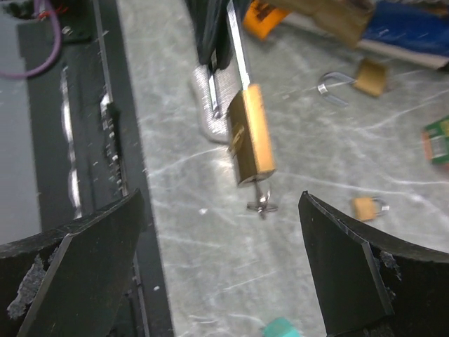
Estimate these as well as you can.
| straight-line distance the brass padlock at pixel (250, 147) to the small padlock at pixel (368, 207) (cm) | 37.6 |
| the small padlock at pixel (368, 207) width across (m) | 0.035 |
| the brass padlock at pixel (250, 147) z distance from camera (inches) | 5.5 |
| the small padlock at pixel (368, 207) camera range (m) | 0.440 |
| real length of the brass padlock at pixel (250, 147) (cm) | 4.7 |
